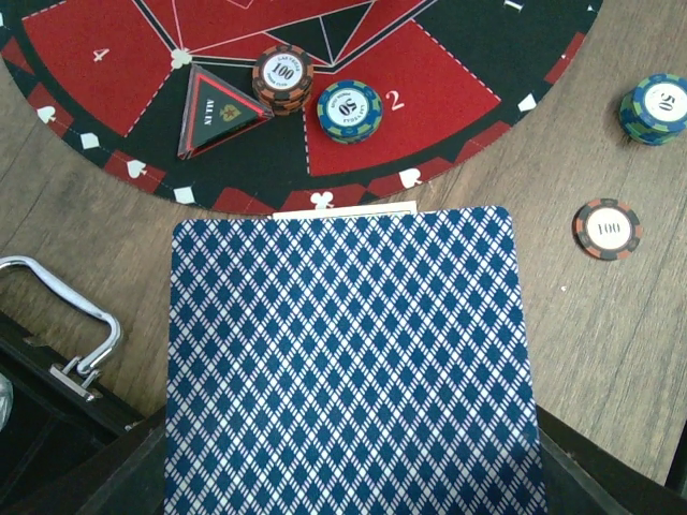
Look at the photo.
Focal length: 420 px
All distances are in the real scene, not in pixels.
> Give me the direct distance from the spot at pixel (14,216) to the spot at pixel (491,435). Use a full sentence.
The spot at pixel (14,216) and the spot at pixel (491,435) are 0.346 metres apart.
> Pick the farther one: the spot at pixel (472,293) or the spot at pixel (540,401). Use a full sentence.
In this photo, of the spot at pixel (472,293) and the spot at pixel (540,401), the more distant one is the spot at pixel (540,401).
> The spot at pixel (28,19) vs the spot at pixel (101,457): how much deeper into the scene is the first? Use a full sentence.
With the spot at pixel (101,457) set to zero depth, the spot at pixel (28,19) sits at 0.252 metres.
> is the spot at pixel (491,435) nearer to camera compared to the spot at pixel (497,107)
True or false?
True.
